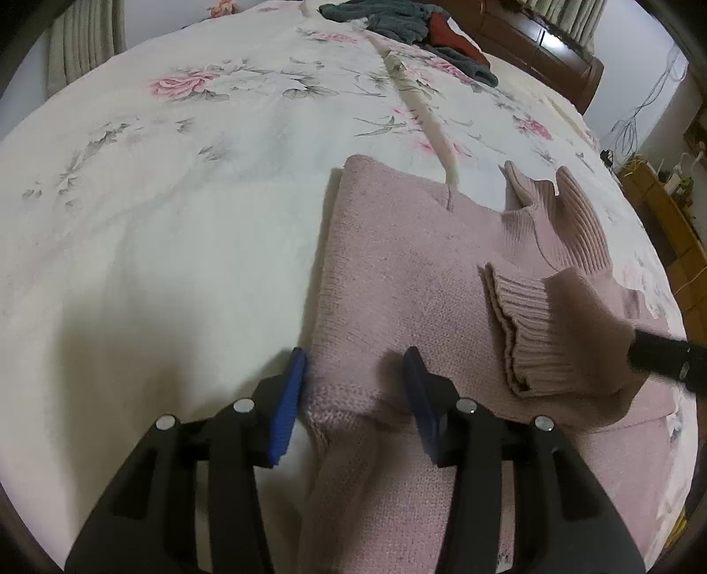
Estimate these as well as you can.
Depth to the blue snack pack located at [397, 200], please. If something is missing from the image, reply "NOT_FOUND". NOT_FOUND
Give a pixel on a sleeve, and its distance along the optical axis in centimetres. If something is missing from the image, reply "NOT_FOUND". [552, 326], 14.2 centimetres
